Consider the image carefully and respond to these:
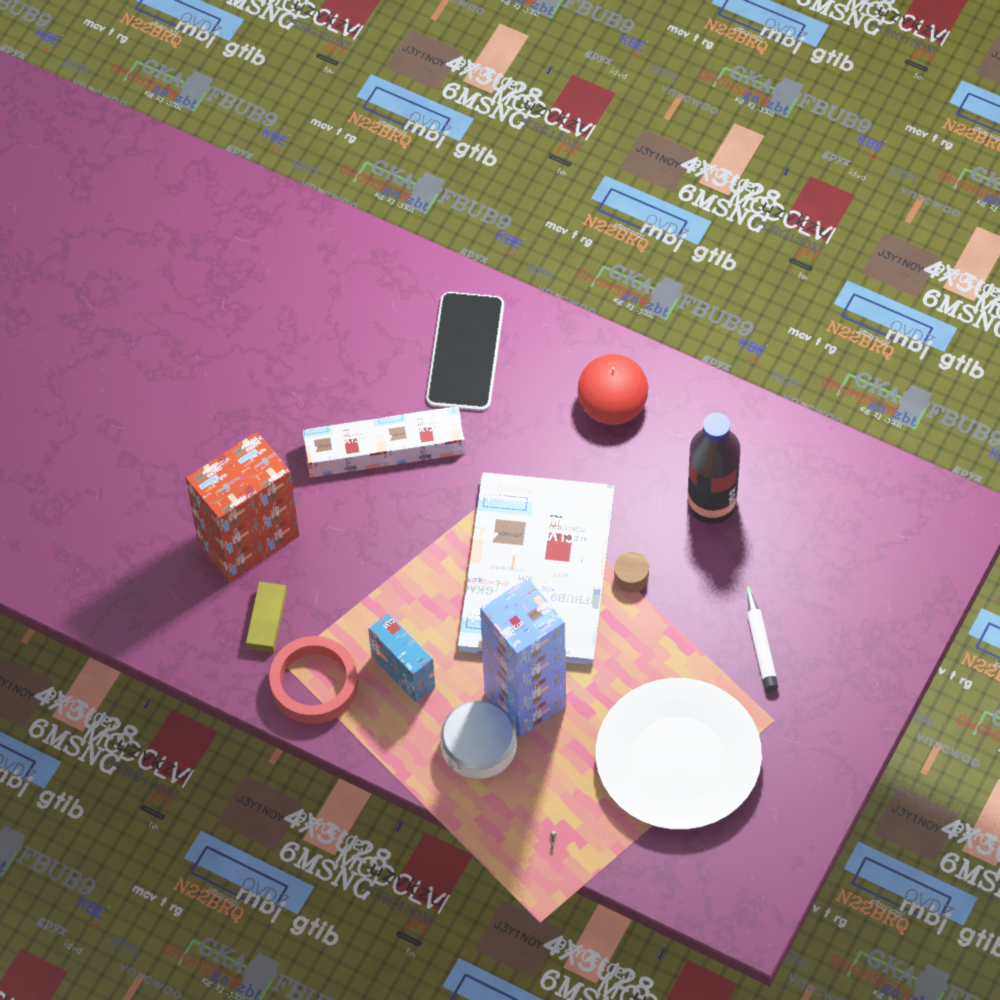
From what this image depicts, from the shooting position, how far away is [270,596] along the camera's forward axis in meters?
4.390

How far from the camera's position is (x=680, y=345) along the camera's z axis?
17.561ft

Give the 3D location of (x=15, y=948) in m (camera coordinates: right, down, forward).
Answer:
(-0.627, 0.580, 4.939)

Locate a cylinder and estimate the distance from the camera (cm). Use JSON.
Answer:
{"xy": [631, 572], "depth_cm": 438.5}

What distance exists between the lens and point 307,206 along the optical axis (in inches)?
183.63

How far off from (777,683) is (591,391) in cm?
41.4

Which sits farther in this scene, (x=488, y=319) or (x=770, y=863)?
(x=488, y=319)

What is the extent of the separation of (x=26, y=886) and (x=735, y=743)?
1140mm

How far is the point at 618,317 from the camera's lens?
5.376 metres

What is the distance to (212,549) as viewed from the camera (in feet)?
14.431

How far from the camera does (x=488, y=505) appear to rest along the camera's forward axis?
444.1 centimetres

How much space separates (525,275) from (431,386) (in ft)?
2.985

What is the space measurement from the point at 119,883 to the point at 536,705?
3.041ft

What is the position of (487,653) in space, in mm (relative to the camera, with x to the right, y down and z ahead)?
(-14, 170, 4235)

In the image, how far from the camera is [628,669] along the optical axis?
171.43 inches

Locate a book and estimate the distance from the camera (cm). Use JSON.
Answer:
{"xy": [542, 549], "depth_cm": 441.2}

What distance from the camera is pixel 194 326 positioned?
458.5cm
